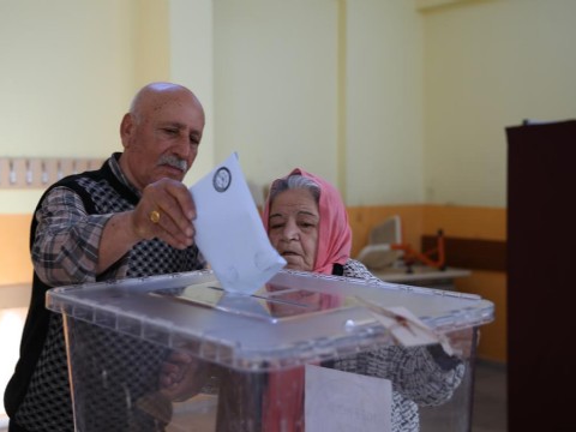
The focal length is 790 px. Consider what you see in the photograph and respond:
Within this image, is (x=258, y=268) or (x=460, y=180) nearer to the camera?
(x=258, y=268)

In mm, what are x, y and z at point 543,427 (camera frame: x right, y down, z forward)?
(1096, 911, 3451)

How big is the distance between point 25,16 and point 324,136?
98.0 inches

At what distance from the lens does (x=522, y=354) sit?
11.5 feet

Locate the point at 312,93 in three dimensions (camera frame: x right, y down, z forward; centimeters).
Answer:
(18, -91, 590)

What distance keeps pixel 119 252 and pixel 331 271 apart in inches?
22.6

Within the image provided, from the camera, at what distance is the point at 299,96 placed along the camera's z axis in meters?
5.80

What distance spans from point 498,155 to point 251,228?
5.38 metres

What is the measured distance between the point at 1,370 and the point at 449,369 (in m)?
3.58

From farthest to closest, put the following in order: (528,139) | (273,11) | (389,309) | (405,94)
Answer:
(405,94) > (273,11) > (528,139) > (389,309)

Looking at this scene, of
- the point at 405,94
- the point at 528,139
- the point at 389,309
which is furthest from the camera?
the point at 405,94

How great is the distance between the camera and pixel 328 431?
110cm

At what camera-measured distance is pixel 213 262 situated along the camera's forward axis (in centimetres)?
118

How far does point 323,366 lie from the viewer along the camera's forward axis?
1061mm

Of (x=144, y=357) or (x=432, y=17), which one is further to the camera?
(x=432, y=17)

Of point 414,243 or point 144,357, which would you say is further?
point 414,243

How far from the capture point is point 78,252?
1399 millimetres

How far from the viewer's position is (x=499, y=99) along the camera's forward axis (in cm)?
619

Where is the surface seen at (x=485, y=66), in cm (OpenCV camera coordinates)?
(155, -117, 628)

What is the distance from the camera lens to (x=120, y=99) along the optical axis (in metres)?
4.67

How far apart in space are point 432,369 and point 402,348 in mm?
80

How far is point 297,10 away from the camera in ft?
18.8

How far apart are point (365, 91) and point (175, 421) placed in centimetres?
536
